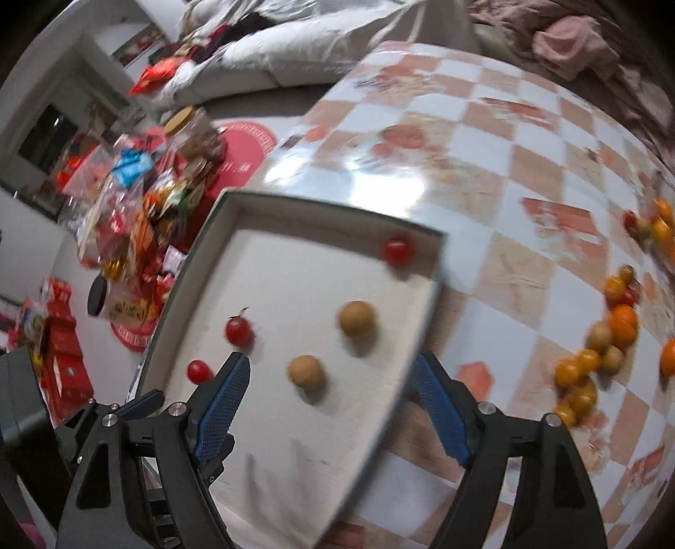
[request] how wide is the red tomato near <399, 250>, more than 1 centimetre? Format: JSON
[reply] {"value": true}
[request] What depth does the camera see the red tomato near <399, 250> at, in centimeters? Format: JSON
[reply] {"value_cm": 18.0}
